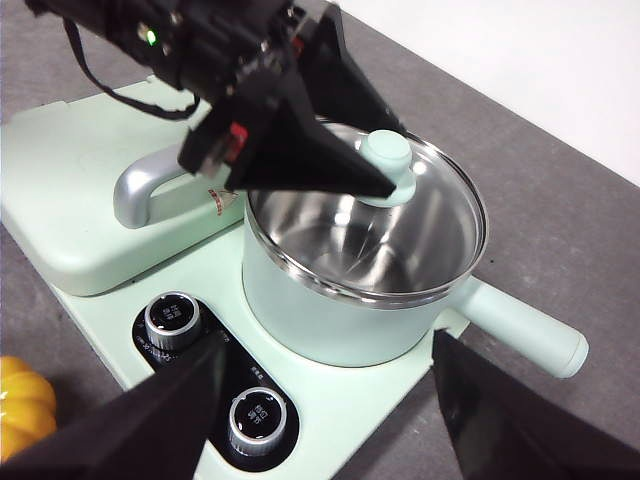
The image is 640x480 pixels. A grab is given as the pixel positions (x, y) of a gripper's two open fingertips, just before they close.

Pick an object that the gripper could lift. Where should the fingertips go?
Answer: [[140, 289], [208, 366]]

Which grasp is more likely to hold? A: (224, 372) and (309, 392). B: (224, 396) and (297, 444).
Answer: B

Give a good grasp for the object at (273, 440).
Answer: [[210, 414], [301, 434]]

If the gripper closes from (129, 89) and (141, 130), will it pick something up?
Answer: No

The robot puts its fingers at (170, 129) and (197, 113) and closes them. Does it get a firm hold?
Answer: Yes

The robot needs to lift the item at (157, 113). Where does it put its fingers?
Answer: [[144, 127], [172, 104]]

